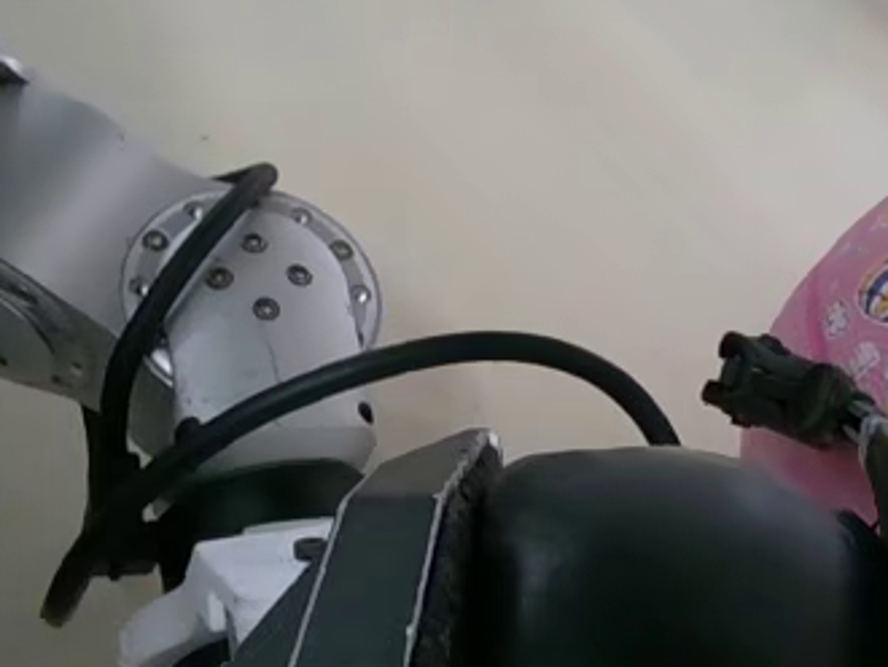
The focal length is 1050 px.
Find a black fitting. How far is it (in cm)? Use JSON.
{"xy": [768, 388], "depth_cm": 23.7}
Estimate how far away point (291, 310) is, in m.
0.237
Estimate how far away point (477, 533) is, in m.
0.085
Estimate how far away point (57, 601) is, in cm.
21.6
